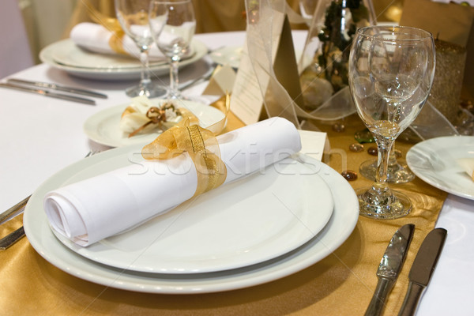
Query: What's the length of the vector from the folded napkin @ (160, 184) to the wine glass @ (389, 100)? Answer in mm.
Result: Roughly 211 millimeters.
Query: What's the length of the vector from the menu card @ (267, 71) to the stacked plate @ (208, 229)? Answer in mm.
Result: Roughly 282 millimeters.
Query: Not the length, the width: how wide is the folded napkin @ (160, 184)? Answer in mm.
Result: roughly 41 millimeters
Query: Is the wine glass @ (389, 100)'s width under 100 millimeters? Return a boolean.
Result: true
